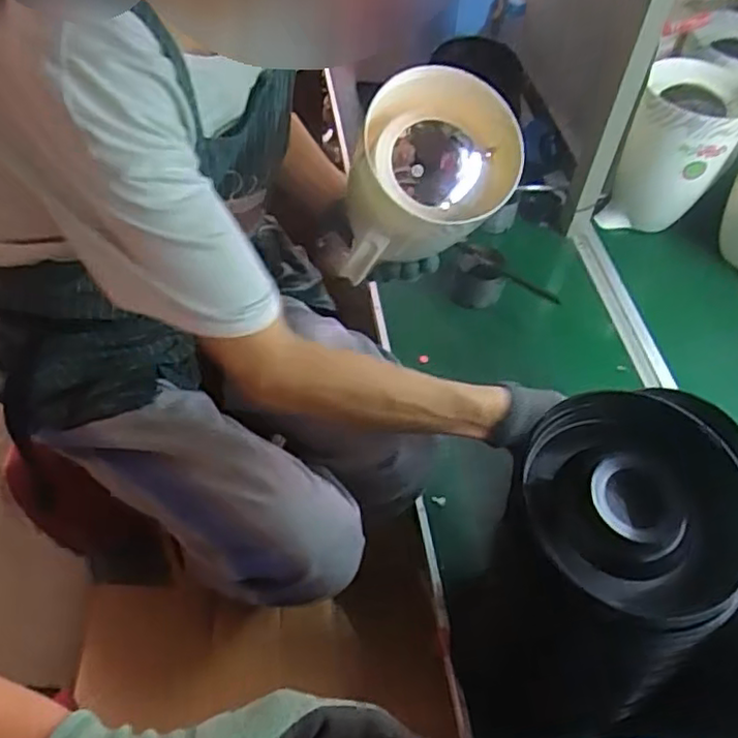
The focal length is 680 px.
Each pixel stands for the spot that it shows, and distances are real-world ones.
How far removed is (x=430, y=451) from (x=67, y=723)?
42.1 centimetres

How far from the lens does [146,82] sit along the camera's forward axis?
462 millimetres

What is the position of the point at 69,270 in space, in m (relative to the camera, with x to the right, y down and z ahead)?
(-0.287, -0.095, 0.654)

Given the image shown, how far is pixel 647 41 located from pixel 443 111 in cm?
31.2

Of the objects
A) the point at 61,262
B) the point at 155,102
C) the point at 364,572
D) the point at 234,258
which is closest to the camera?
the point at 155,102

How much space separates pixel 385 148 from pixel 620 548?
435 mm

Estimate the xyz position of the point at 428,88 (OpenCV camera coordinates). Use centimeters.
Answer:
(5.9, -27.8, 66.9)

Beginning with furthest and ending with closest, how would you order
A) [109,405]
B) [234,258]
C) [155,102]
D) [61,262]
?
[109,405] → [61,262] → [234,258] → [155,102]

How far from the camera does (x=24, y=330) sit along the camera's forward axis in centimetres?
77.0

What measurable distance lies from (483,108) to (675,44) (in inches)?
20.73

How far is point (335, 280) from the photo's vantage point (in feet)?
6.613

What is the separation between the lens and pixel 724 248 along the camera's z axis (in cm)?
102.9

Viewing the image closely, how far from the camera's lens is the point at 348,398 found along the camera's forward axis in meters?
0.576

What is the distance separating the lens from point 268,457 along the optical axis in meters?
0.689

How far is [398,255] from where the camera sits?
803 millimetres

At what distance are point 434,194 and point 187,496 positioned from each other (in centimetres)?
38.8

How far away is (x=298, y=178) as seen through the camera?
0.880 meters

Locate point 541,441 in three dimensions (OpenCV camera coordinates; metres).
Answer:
(0.122, 0.052, 0.476)

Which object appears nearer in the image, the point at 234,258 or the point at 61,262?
the point at 234,258

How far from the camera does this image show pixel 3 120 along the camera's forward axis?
53.1 cm

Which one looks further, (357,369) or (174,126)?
(357,369)

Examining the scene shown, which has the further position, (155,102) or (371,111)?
(371,111)

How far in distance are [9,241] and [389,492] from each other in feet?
1.464
